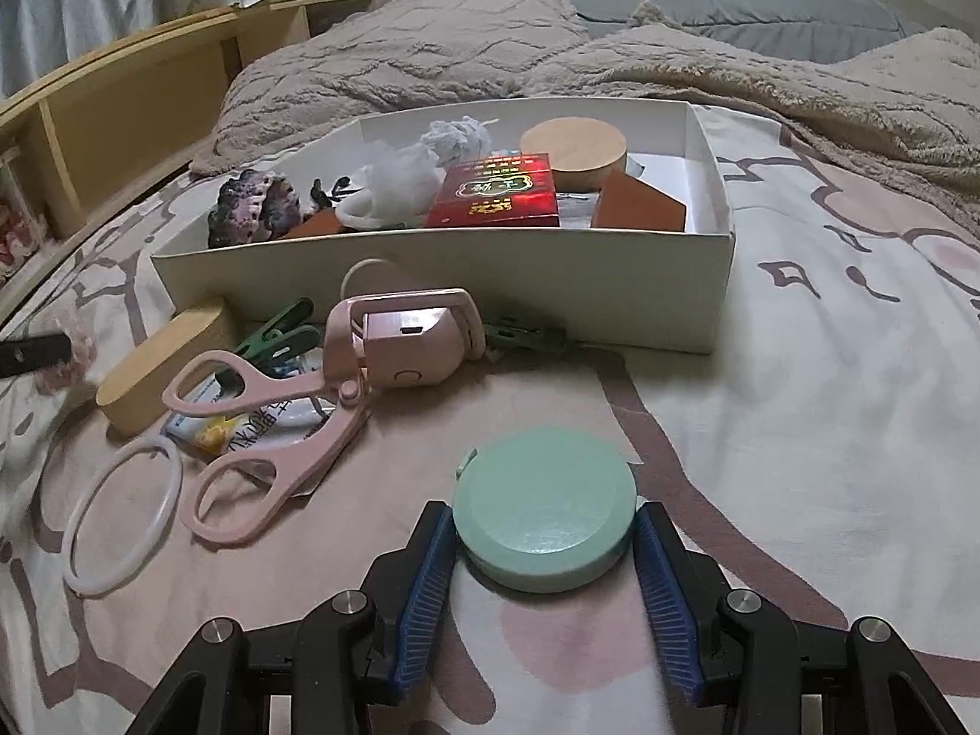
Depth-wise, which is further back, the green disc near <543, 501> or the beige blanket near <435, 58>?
the beige blanket
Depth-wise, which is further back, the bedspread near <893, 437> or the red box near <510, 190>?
the red box
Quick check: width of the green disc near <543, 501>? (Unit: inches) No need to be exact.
around 2 inches
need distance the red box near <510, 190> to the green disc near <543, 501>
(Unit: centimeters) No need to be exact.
around 14 centimeters
